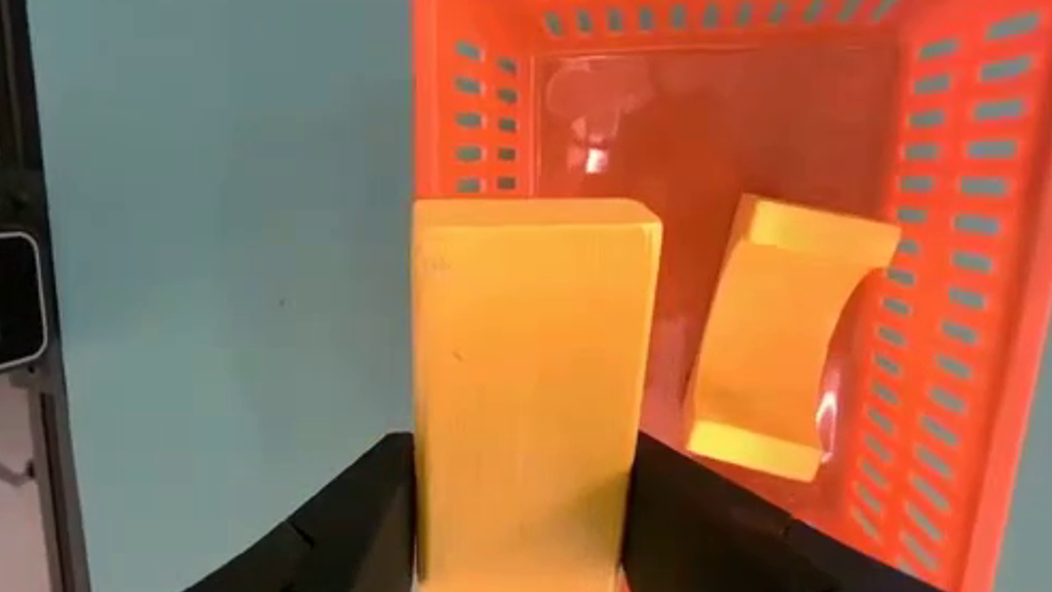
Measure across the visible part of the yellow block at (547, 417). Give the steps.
Actual size ≈ 2.8 cm
Opposite edges: (417, 417), (638, 417)
Apparent size = 638 − 417 = 221 px
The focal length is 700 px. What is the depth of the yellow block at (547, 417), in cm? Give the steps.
Distance = focal length × actual size / apparent size = 700 × 2.8 / 221 = 8.9 cm
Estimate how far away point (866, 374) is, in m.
0.172
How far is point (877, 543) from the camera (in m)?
0.165
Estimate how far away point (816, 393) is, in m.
0.161
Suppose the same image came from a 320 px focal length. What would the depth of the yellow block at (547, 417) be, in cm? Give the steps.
Distance = focal length × actual size / apparent size = 320 × 2.8 / 221 = 4.1 cm
